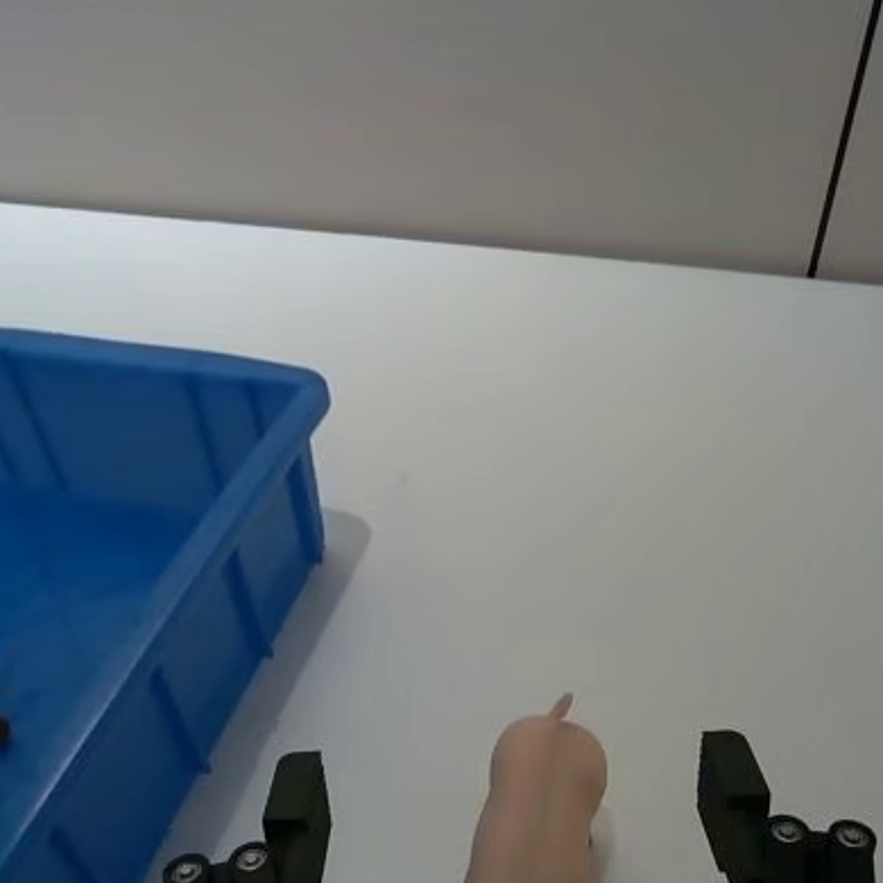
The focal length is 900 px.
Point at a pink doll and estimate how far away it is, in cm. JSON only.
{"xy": [537, 861], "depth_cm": 20.2}
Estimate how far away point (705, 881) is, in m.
0.247
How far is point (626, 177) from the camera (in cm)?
48.9
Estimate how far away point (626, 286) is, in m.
0.475
